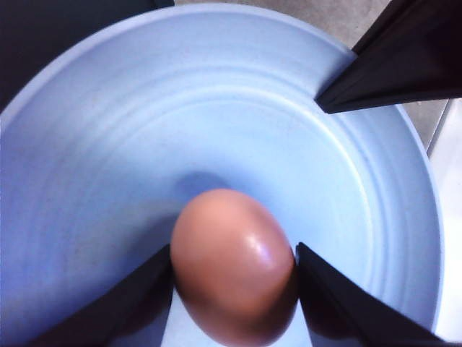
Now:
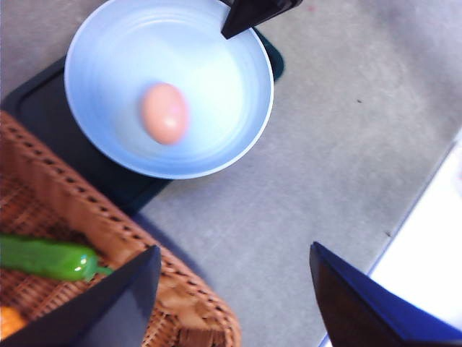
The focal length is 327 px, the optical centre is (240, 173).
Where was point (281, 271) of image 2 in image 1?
out of view
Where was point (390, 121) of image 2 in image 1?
hidden
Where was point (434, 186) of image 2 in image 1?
[435, 157]
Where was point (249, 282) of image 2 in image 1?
out of view
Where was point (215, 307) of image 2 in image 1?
out of view
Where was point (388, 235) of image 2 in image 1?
hidden
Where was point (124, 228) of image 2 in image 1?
out of view
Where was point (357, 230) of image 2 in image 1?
hidden
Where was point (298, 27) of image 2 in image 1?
out of view
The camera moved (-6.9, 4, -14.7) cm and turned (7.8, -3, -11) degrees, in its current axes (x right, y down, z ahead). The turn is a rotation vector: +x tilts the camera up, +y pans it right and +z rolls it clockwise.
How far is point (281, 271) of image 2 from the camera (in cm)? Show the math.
Match in image 1: out of view, so can't triangulate
Depth: about 34.2 cm
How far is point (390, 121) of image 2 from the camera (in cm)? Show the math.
Match in image 1: hidden, so can't triangulate
Depth: about 41.8 cm
